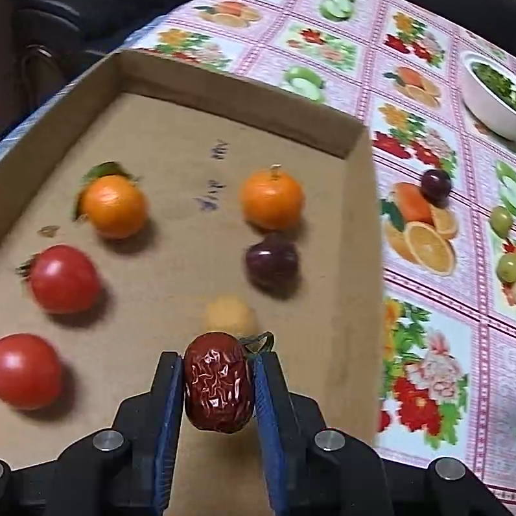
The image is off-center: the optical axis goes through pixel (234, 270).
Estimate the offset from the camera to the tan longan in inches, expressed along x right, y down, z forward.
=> (0.2, 0.9, 6.8)
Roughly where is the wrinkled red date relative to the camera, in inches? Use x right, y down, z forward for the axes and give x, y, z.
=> (0.0, 1.4, 4.4)
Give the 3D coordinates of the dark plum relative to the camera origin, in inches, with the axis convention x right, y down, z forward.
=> (1.1, 0.0, 7.8)
